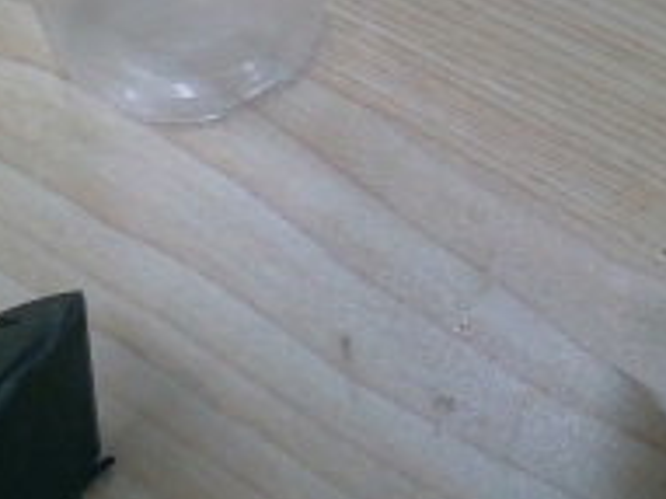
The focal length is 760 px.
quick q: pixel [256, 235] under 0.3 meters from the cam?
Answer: yes
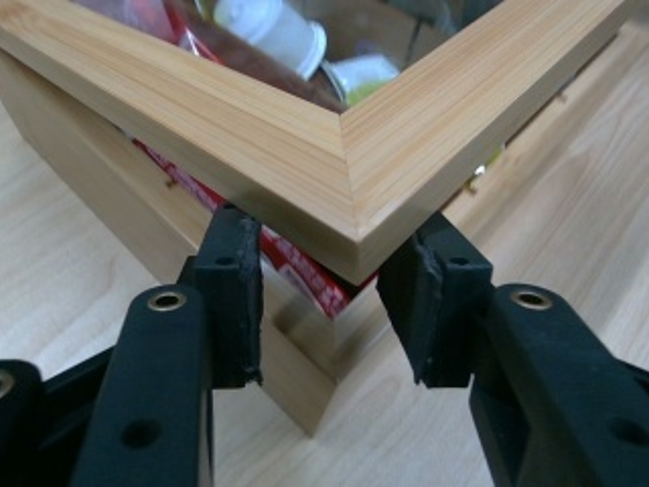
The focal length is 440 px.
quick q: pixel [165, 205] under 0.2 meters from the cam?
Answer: yes
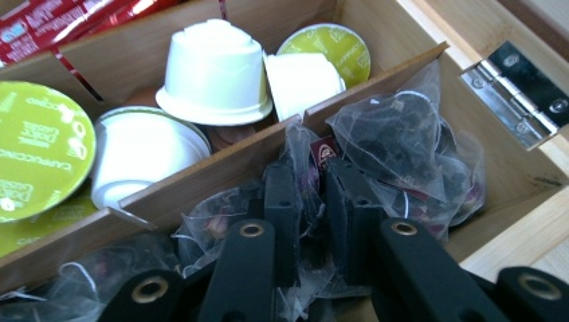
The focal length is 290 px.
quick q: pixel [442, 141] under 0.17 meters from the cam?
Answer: yes
